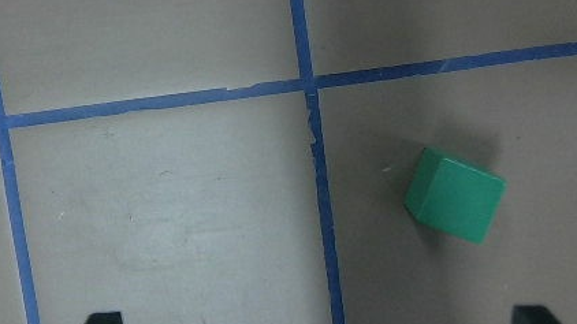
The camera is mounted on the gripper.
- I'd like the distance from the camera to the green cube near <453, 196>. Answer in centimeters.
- roughly 45 centimeters
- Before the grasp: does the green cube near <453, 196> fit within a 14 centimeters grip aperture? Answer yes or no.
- yes
